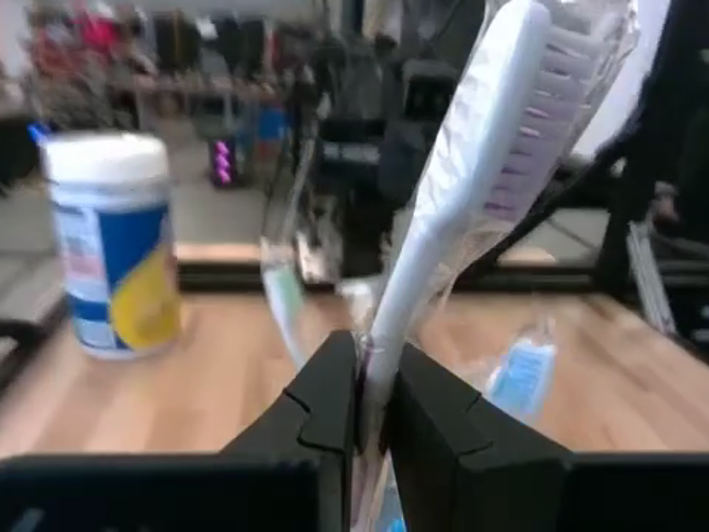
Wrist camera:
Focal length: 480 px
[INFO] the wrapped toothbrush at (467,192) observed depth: 8 cm
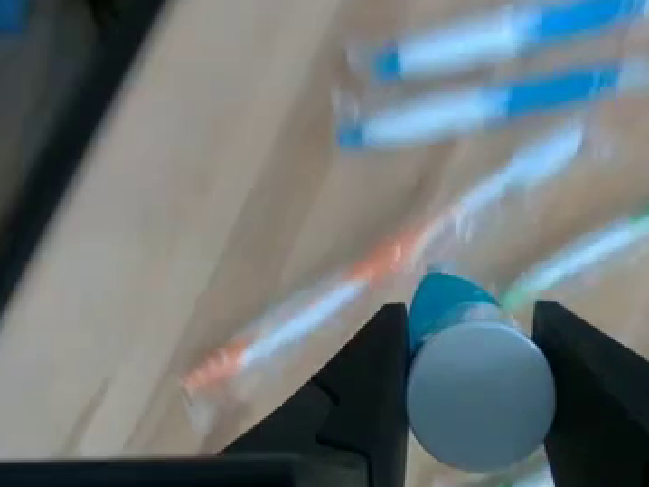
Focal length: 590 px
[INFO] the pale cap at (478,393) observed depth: 8 cm
